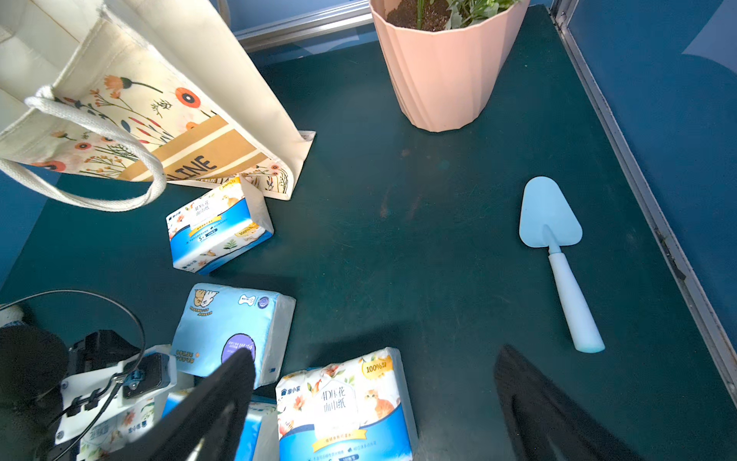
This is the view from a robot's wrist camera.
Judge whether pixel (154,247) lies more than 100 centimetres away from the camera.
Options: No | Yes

No

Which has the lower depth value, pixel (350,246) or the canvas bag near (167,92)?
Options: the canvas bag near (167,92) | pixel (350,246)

the canvas bag near (167,92)

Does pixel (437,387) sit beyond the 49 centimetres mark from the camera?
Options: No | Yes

No

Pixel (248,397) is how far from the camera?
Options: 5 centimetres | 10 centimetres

10 centimetres

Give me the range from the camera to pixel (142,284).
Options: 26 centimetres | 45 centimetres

45 centimetres

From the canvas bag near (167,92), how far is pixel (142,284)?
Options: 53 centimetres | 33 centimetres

33 centimetres

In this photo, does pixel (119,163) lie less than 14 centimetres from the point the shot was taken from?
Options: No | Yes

No

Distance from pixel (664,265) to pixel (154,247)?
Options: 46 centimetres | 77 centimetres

77 centimetres

